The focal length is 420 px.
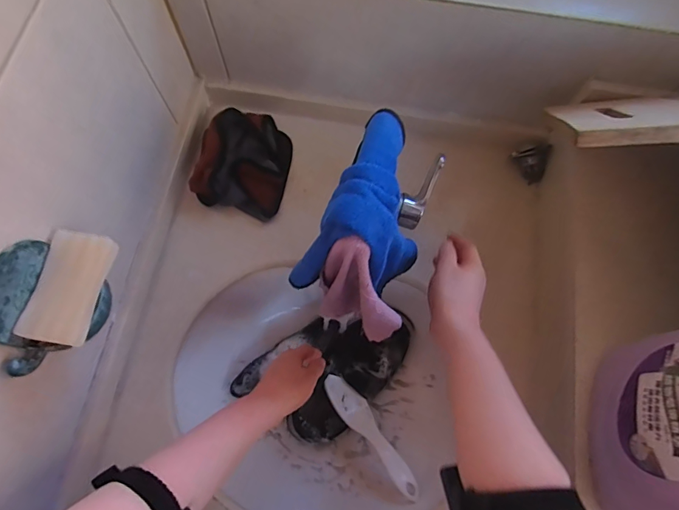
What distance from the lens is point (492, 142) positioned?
0.650 m

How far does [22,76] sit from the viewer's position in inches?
13.18

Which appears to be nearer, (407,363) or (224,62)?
(224,62)

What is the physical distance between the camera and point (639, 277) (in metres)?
0.473

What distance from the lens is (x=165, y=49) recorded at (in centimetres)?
53.5

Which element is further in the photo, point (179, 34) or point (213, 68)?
point (213, 68)

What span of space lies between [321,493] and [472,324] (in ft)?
1.227

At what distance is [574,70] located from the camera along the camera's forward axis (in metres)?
0.526

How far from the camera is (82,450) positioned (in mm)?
493

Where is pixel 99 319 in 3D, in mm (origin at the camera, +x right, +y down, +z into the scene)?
(-229, 61, 401)

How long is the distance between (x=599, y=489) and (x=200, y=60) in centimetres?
70.8

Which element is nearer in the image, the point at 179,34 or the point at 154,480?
the point at 154,480

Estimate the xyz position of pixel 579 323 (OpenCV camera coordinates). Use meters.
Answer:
(0.276, 0.079, 0.483)

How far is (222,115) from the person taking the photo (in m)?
0.630

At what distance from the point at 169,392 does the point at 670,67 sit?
29.26 inches

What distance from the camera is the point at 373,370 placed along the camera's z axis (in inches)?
26.65

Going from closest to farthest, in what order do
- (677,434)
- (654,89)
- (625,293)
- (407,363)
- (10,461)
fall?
(677,434) < (10,461) < (625,293) < (654,89) < (407,363)

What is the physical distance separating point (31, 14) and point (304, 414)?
0.552 metres

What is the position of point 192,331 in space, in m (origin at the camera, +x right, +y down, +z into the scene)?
(-0.206, 0.108, 0.587)

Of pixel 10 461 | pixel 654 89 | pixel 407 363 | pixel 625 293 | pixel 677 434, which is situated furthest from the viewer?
pixel 407 363

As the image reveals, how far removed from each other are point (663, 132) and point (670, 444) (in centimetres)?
26.2

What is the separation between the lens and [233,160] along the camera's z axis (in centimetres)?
61.6

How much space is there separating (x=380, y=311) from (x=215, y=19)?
0.421 meters
